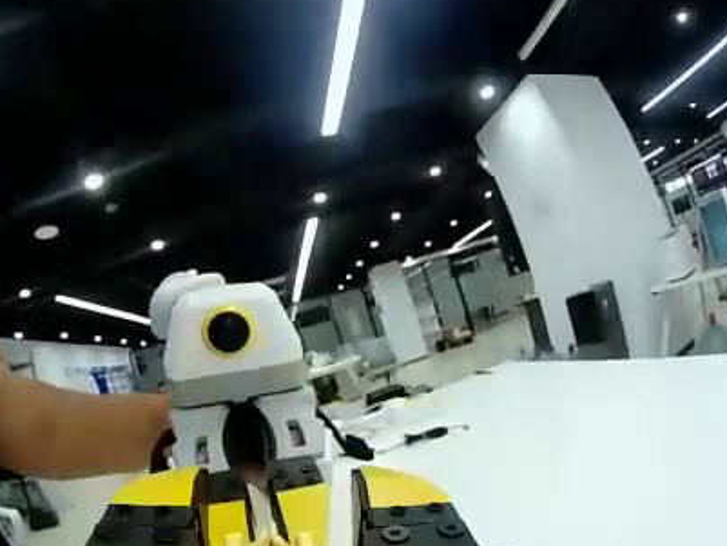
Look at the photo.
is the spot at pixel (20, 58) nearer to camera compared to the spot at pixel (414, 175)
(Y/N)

Y.

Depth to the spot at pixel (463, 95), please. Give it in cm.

306 cm.

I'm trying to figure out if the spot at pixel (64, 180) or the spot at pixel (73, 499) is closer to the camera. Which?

The spot at pixel (64, 180).

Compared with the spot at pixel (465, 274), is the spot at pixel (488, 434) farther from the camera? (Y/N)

N.

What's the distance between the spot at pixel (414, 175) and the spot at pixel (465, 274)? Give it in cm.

234 cm.

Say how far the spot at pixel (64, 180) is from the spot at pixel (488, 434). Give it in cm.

315 cm.

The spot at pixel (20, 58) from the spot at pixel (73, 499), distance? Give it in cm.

476 cm.

